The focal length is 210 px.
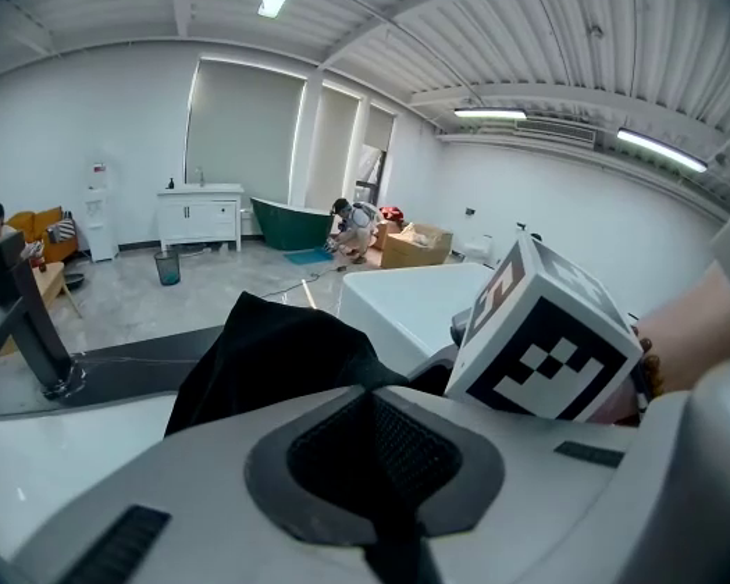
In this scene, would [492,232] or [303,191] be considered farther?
[492,232]

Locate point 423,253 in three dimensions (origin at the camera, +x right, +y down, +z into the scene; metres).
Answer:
(0.747, -0.489, 2.602)

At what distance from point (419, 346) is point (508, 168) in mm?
4561

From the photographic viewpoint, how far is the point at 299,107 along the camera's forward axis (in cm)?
250.6

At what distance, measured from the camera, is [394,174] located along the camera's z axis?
4.01 meters

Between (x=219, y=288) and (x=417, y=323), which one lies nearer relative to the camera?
(x=417, y=323)

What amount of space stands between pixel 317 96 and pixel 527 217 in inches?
166.61

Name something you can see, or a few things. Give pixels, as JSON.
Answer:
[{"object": "black cloth", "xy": [280, 365]}]

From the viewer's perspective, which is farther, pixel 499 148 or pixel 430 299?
pixel 499 148

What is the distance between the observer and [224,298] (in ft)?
5.25

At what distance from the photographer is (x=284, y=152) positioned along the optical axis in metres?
2.77

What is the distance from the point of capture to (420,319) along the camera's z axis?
0.78 m

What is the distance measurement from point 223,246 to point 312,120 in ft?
7.71

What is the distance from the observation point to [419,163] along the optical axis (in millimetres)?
4165

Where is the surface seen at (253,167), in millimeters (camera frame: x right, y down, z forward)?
(-1648, -1832, 2608)

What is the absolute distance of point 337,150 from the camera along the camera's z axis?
3.22 meters

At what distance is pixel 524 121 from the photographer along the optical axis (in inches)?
91.45

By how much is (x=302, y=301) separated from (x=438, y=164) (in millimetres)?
4736
